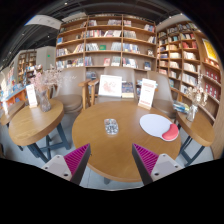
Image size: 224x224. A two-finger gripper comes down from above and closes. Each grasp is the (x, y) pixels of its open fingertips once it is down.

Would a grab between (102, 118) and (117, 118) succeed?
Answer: No

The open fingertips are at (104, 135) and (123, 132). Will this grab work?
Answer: No

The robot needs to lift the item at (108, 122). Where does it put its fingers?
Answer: [[102, 127], [119, 126]]

